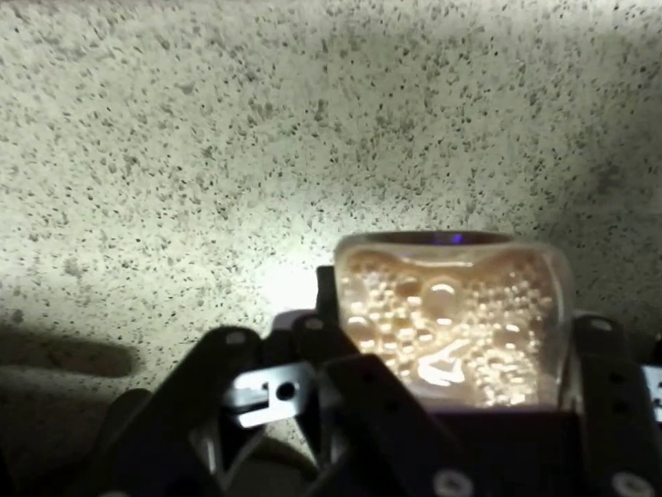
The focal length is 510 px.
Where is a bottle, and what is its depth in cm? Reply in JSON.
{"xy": [444, 310], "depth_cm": 13.2}
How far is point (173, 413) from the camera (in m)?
0.09
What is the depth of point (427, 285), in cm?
13.2
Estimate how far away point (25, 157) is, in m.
0.31
